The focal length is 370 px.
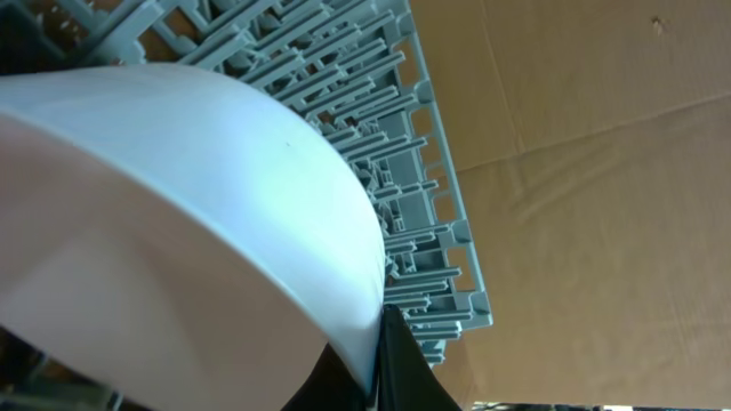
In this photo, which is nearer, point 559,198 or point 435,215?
point 435,215

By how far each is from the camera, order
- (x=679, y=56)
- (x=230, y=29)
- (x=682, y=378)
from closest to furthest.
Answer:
1. (x=230, y=29)
2. (x=679, y=56)
3. (x=682, y=378)

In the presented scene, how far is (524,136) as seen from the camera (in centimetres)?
56.2

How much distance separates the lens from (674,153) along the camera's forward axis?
478 mm

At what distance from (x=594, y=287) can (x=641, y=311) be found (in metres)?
0.07

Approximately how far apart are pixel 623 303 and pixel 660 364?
3.88 inches

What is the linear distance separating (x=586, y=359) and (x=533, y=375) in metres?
0.09

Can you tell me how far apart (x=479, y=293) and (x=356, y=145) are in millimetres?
251

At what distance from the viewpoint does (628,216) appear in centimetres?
51.3

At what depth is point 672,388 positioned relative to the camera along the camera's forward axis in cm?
52.4

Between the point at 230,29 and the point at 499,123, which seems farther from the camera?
the point at 499,123

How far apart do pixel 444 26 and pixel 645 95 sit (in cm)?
30.1

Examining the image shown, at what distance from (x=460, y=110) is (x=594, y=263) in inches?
12.09

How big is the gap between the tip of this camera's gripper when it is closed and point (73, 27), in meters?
0.25

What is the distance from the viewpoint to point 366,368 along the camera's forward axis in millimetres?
67

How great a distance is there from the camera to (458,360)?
0.62m

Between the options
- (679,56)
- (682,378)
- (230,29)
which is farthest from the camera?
(682,378)

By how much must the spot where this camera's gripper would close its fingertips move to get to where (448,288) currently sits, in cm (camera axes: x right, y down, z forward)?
(11.6, 7.8, 40.1)

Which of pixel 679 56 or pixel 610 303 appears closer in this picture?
pixel 679 56

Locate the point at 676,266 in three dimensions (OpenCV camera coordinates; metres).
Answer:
(0.425, 0.085, 0.495)

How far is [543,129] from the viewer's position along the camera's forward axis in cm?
54.9

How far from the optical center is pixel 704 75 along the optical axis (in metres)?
0.45

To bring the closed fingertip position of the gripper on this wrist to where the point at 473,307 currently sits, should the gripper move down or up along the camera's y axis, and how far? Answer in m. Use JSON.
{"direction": "down", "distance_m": 0.101}

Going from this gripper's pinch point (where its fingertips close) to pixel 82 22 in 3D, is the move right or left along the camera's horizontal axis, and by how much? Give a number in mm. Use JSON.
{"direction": "left", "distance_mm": 166}

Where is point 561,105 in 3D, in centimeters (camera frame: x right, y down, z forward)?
(28.8, -14.2, 53.2)

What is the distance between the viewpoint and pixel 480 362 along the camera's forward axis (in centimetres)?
65.4

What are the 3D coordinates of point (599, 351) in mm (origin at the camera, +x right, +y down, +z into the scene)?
(361, 225, 560)
